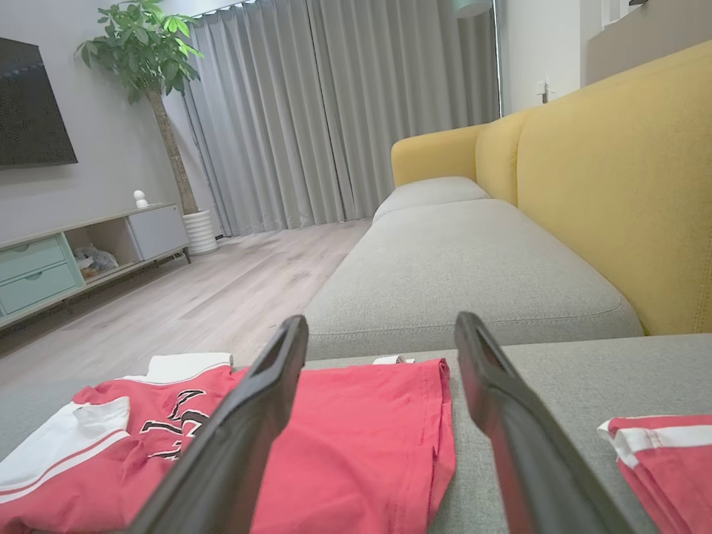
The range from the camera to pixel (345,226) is 3.52 m.
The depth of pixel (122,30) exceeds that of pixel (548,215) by 1.85 m.
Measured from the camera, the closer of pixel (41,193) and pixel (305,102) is pixel (41,193).
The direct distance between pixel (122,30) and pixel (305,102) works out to 1.47 m.
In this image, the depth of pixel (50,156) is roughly 2.32 m.
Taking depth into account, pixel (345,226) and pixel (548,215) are 2.60 m apart.
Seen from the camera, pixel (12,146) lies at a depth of 2.11 m.
